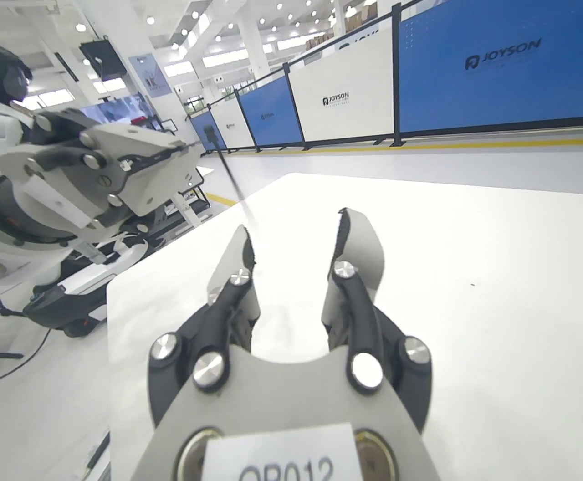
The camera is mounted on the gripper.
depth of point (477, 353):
0.18m.
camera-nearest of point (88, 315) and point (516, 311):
Point (516, 311).
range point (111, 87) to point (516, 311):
6.17m.
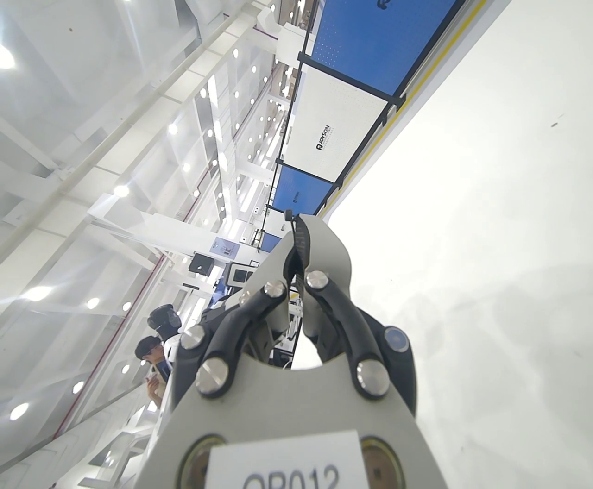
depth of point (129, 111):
5.48m.
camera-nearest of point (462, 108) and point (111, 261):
Point (462, 108).
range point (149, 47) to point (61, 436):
10.34m.
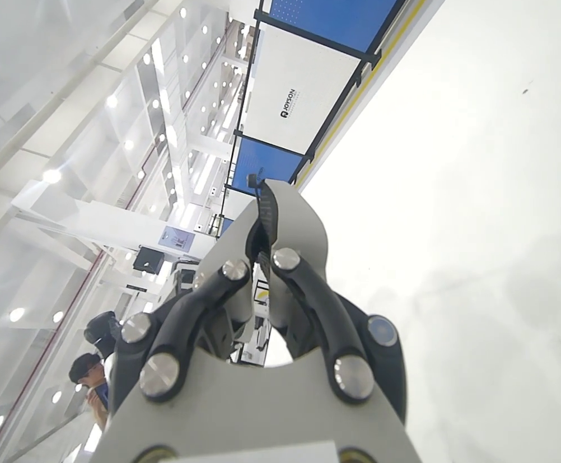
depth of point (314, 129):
2.83m.
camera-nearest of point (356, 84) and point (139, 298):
Point (356, 84).
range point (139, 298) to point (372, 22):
7.81m.
